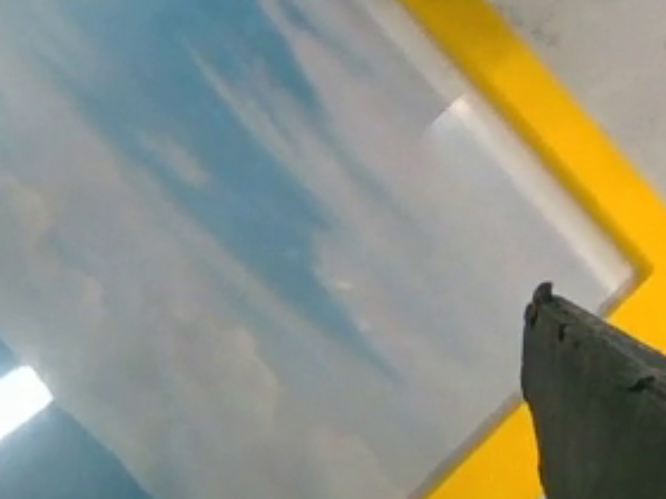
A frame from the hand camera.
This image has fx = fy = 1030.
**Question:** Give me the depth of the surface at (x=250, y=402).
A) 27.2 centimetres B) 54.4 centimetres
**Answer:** A)

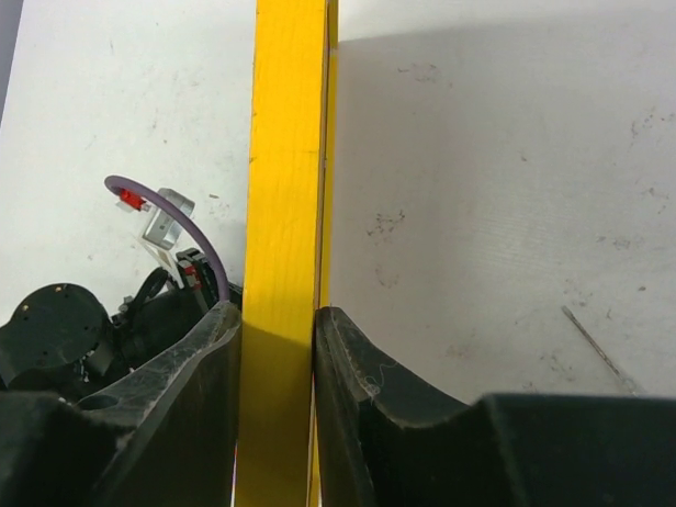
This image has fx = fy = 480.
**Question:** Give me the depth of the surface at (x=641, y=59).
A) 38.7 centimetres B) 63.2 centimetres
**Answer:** A)

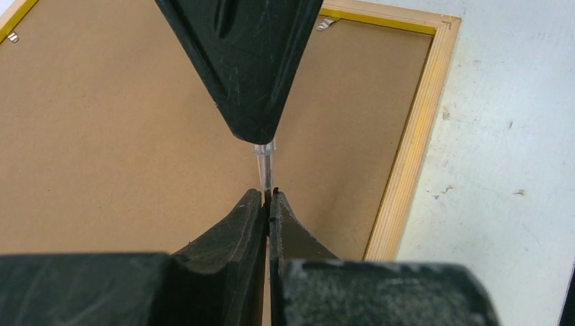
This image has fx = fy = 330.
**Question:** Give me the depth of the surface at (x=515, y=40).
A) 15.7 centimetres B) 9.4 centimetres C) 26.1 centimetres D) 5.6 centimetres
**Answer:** C)

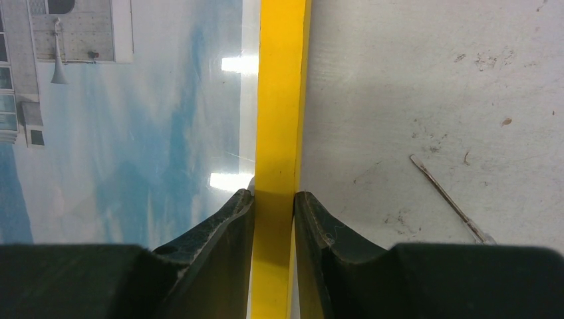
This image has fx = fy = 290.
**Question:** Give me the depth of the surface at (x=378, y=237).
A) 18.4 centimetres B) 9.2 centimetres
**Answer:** A)

